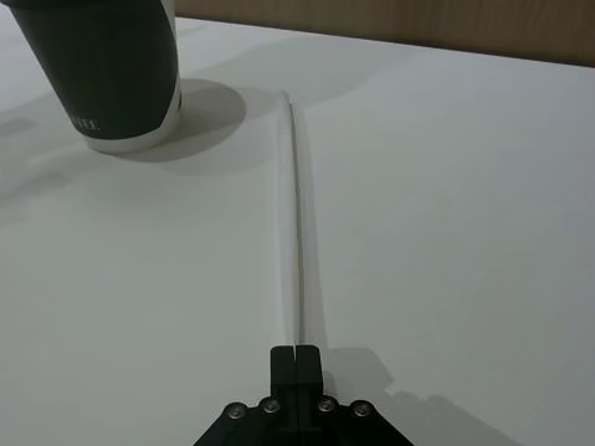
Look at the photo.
Question: In this picture, how far from the camera is pixel (401, 389)? Roughly is fine.
Answer: That's 176 mm.

Question: How much distance separates the camera from pixel (501, 270)? Roughly is fine.
Answer: 215 mm from the camera.

Question: As seen in the photo, which lies farther from the camera: pixel (389, 73) or pixel (66, 293)?
Answer: I'd go with pixel (389, 73).

Question: Pixel (367, 144) — depth? Roughly is fine.
Answer: Pixel (367, 144) sits about 280 mm away.

Question: Depth-wise, which is further back, pixel (180, 234) or pixel (410, 154)?
Answer: Pixel (410, 154), I'd say.

Question: I'd like to know the distance between pixel (180, 234) and pixel (410, 154). Roughly is fine.
Answer: Approximately 131 mm.

